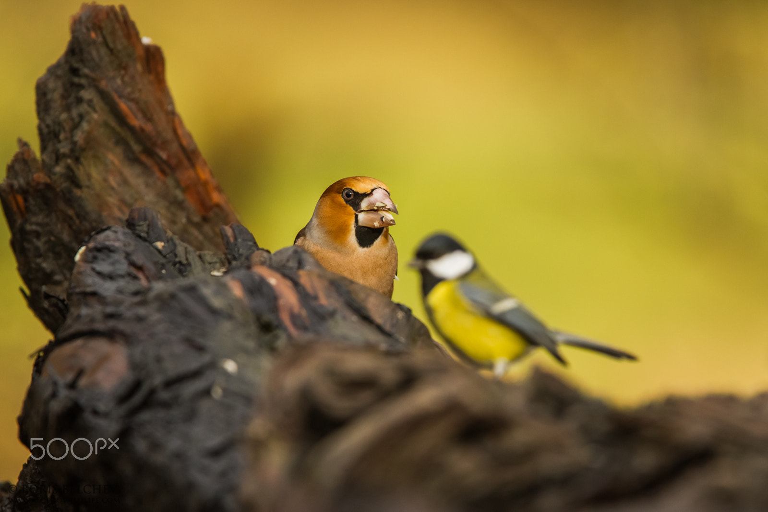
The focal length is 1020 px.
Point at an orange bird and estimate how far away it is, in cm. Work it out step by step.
Position in the image: (355, 232)
Endpoints: (336, 182), (390, 297)
Apparent size = sqrt((390 - 336)^2 + (297 - 182)^2) = 127 px
Physical size: about 8.0 cm
Depth = focal length * physical size / apparent size = 1020 * 8.0 / 127 = 64.3 cm
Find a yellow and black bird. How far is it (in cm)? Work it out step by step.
Position in the image: (483, 311)
Endpoints: (411, 263), (635, 358)
Apparent size = sqrt((635 - 411)^2 + (358 - 263)^2) = 243 px
Physical size: about 11.6 cm
Depth = focal length * physical size / apparent size = 1020 * 11.6 / 243 = 48.7 cm
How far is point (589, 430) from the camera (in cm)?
35.3
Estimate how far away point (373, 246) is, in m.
0.637
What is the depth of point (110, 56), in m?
0.637
